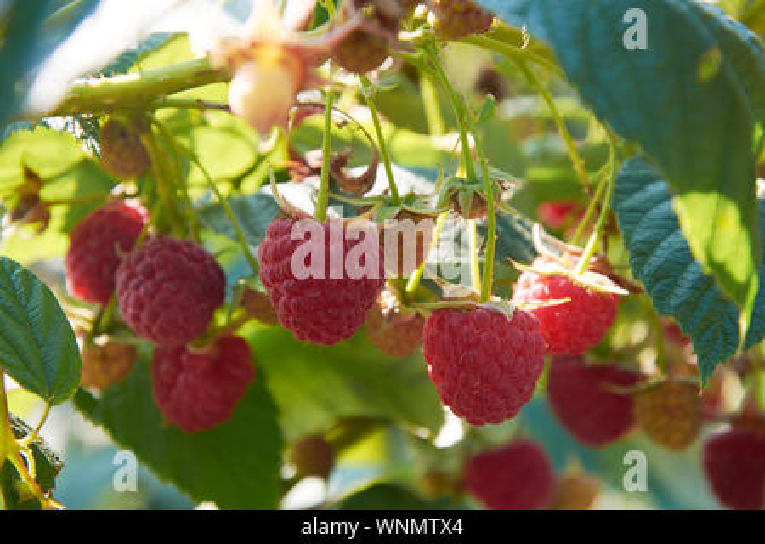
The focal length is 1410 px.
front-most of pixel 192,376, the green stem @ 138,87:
The green stem @ 138,87
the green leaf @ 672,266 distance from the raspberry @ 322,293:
6.7 cm
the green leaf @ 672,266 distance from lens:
26.4 cm
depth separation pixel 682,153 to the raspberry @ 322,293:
4.2 cm
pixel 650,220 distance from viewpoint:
27.3 cm
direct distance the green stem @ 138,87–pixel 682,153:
10.3 cm
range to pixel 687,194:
20.4 cm
